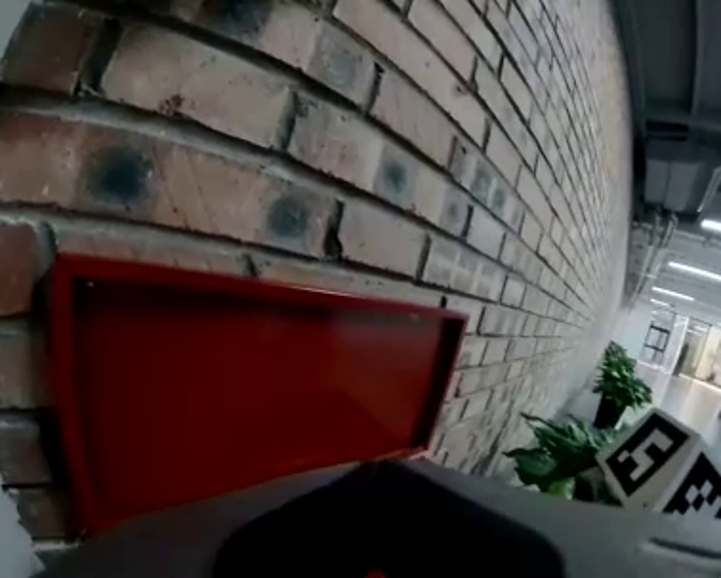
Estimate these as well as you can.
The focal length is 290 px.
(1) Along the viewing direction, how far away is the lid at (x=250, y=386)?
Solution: 196 millimeters.
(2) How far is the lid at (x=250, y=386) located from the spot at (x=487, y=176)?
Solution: 371 millimeters.
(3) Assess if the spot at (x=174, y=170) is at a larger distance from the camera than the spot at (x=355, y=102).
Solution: No.
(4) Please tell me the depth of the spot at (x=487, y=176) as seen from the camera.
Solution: 358 millimeters.
